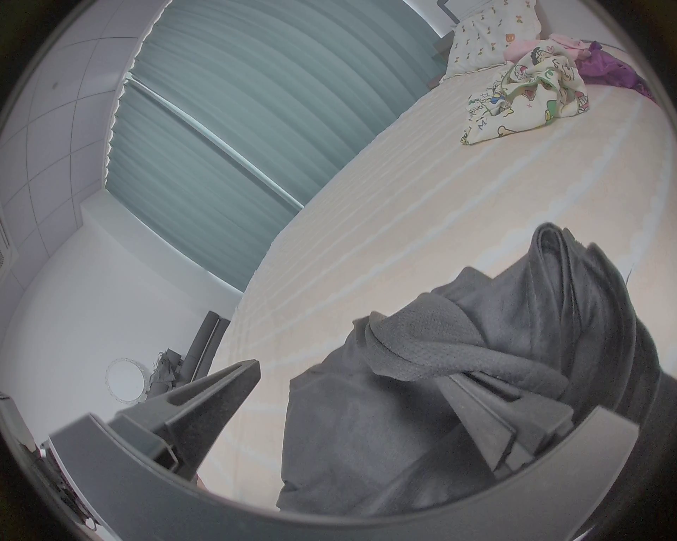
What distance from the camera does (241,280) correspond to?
223.4 cm

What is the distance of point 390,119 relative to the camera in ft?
3.550

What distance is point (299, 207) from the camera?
1.576 m

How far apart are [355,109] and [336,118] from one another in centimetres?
15.7

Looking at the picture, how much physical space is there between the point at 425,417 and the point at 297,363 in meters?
0.207

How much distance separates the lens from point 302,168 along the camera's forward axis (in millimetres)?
1364

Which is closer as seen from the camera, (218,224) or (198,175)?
(198,175)

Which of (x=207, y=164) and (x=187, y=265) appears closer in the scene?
(x=207, y=164)

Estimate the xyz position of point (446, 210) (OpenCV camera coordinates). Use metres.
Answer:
(0.134, -0.075, 0.199)

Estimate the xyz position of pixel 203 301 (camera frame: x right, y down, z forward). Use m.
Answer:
(-1.638, 0.372, 1.915)

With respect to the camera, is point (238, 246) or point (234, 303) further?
point (234, 303)

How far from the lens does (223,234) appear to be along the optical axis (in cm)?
177.3

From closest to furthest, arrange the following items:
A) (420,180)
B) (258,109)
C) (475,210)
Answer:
(475,210) < (420,180) < (258,109)

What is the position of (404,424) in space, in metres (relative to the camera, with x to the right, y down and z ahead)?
(0.040, 0.092, 0.086)

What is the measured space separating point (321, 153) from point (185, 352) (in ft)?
8.057

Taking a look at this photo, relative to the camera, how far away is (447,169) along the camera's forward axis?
0.785 ft

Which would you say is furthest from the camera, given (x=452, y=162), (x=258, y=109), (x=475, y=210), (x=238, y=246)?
(x=238, y=246)

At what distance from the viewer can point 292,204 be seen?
1559 mm

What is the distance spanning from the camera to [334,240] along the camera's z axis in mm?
417

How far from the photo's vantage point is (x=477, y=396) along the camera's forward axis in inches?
1.96

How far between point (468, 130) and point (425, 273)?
0.854ft

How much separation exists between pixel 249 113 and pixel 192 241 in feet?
5.107

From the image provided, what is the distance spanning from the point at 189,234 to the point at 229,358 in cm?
199.3
